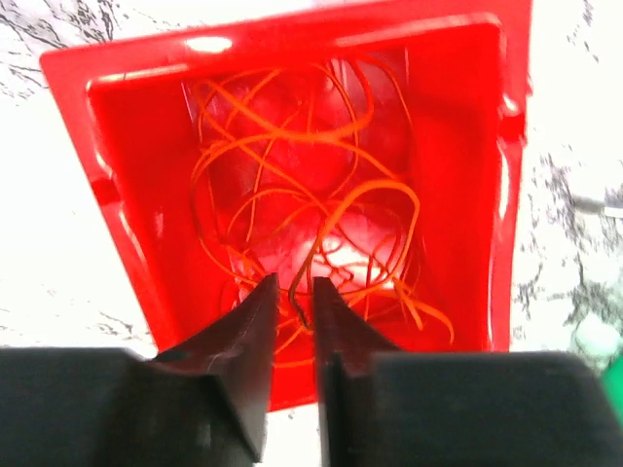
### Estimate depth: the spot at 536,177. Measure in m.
Roughly 0.19 meters

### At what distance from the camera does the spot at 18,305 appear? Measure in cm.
Roughly 21 centimeters

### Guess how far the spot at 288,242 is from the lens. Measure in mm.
Roughly 196 millimeters

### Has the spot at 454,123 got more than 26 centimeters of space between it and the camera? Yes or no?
No

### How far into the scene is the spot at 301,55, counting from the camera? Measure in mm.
Roughly 92 millimeters

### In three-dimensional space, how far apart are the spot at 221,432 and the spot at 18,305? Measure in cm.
Roughly 21 centimeters

